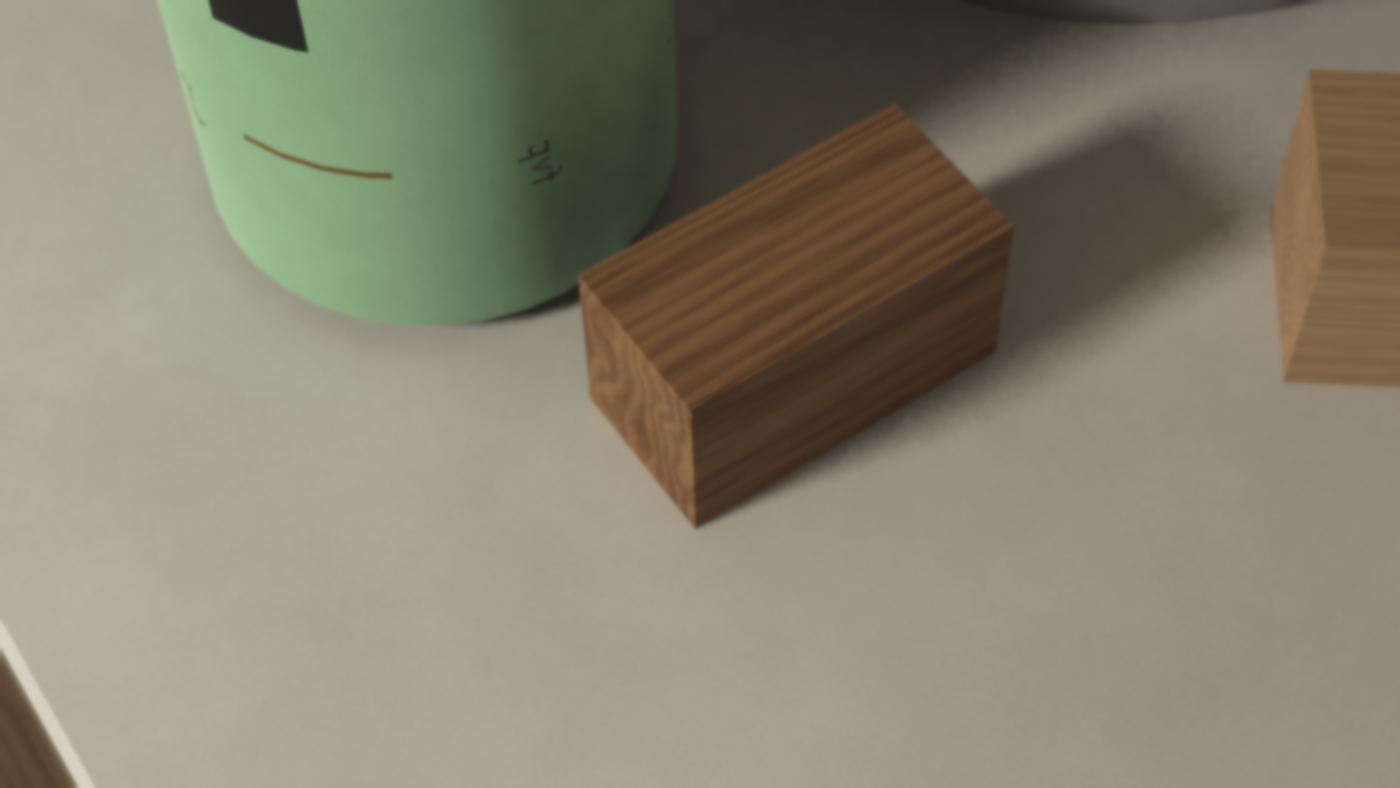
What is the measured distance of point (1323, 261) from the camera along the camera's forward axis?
40.2 centimetres

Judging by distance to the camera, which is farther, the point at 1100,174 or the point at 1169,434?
the point at 1100,174

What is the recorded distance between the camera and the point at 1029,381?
17.02 inches

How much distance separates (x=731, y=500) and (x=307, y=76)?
0.332ft

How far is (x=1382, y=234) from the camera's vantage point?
1.314ft

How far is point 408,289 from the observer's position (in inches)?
16.75

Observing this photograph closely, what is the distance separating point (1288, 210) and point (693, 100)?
115mm

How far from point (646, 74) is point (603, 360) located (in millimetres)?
49

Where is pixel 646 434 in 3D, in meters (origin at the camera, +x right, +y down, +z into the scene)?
(-0.009, 0.007, 0.413)

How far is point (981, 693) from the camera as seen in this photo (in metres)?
0.398

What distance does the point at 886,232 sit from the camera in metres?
0.406

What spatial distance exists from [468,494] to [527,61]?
0.079 metres

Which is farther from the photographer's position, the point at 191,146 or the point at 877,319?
the point at 191,146

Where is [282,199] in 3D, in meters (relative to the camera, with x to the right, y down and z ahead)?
(-0.071, -0.033, 0.414)

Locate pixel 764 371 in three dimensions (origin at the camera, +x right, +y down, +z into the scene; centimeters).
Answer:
(1.0, -0.4, 39.1)

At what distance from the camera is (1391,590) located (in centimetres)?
40.7

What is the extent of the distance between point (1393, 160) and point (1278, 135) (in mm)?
55

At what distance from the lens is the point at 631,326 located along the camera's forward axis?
0.396m

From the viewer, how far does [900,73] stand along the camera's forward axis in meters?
0.474
